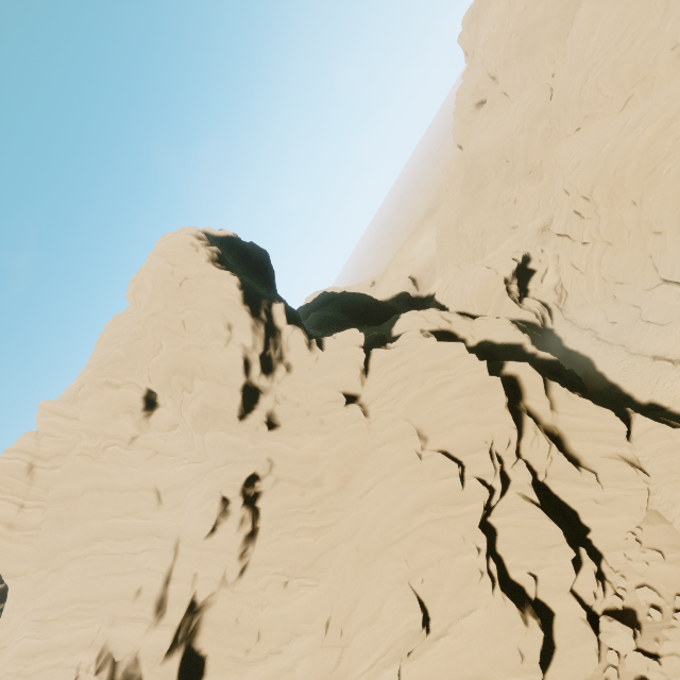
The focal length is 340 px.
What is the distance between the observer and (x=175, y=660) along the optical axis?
22.0m

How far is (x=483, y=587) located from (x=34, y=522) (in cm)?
3588

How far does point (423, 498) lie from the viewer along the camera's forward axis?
19203 millimetres

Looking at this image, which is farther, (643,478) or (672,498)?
(643,478)

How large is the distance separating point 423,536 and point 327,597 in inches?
318

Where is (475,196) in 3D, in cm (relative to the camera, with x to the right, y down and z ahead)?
(2675, -2842, 6712)

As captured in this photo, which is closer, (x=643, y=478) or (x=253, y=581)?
(x=643, y=478)

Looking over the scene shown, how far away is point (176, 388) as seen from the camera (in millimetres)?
25969

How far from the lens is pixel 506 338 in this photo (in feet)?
106

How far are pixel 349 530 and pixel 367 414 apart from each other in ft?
25.0

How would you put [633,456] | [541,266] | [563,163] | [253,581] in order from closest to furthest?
[633,456] → [253,581] → [563,163] → [541,266]

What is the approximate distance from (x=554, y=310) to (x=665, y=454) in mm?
27593

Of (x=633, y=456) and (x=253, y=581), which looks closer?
(x=633, y=456)

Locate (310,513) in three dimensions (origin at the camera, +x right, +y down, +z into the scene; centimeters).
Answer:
(-207, 1228, 2403)

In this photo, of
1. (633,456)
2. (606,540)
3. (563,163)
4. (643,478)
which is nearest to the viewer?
(606,540)

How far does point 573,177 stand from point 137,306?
4510 cm

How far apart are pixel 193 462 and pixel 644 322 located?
42.0 meters

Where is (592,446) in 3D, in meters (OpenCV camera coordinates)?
(16.04, 6.79, 21.61)

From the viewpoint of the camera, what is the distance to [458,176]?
71.0 meters

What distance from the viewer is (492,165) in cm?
6450

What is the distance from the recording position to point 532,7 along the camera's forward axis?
59.8 metres

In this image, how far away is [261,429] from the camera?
25297 mm

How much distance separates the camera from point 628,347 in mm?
32719
